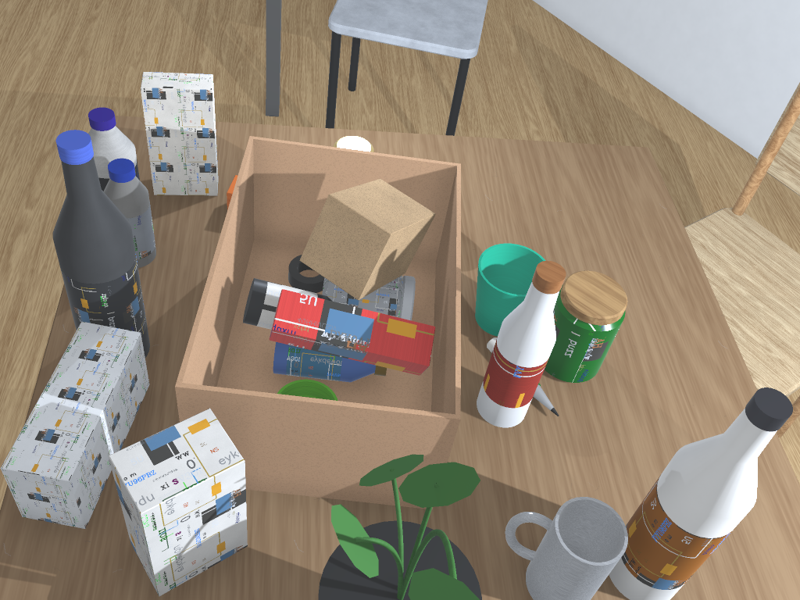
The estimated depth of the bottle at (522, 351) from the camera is 33.7 inches.
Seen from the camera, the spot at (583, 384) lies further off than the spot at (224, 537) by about 9.4 inches.
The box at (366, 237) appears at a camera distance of 34.1 inches.
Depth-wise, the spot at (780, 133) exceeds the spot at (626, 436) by 32.1 inches.
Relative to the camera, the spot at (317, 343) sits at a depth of 33.8 inches.
